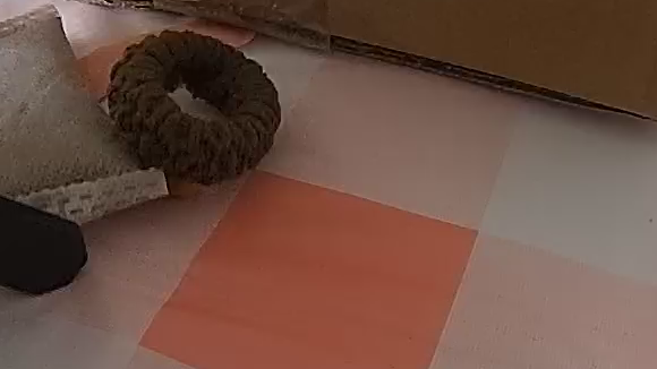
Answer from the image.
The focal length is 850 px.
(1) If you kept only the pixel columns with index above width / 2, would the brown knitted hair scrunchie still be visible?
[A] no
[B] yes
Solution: A
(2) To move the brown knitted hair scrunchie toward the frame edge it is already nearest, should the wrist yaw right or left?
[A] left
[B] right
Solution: B
